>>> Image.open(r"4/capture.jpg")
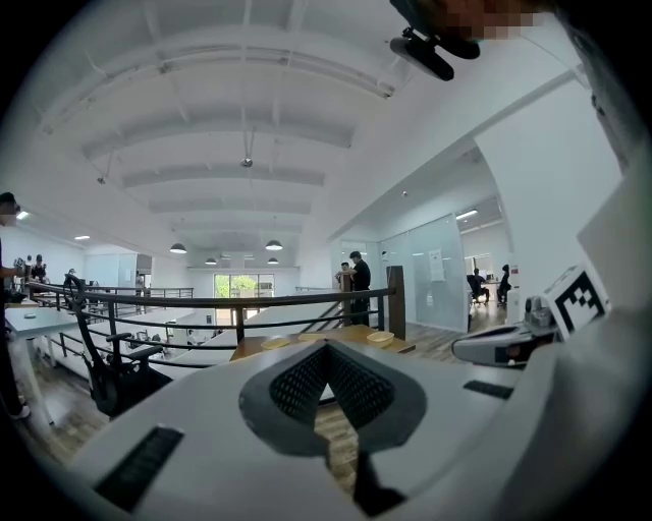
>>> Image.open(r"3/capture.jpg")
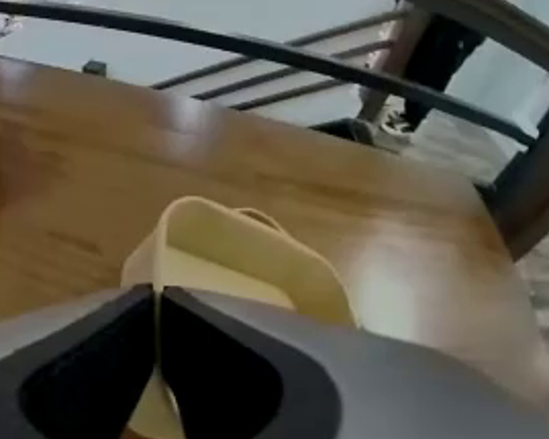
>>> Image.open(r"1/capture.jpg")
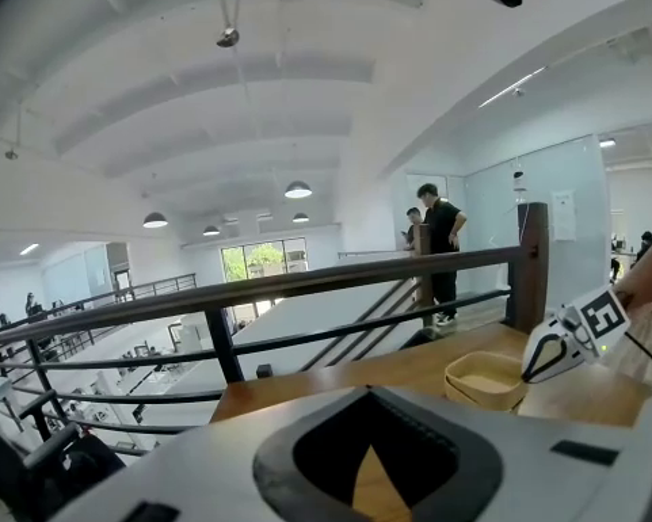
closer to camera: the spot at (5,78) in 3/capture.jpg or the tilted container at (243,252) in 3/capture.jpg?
the tilted container at (243,252) in 3/capture.jpg
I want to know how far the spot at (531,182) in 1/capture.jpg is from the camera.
2.02m
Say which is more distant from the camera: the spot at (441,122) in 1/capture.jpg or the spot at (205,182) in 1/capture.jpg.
the spot at (205,182) in 1/capture.jpg
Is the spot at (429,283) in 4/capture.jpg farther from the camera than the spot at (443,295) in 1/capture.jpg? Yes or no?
yes
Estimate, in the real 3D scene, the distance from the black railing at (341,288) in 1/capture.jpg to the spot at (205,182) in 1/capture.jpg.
5.95m
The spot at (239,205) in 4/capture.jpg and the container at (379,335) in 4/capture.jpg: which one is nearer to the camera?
the container at (379,335) in 4/capture.jpg
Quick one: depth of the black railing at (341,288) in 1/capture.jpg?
0.68m
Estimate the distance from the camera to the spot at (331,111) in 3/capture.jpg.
2.28m
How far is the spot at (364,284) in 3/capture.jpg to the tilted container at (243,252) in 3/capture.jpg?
0.19m
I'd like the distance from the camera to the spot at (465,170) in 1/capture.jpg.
3.29m
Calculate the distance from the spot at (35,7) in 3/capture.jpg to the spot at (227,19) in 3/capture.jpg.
1.61m
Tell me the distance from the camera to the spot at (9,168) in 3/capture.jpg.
0.24m
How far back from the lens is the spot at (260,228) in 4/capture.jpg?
5.49m
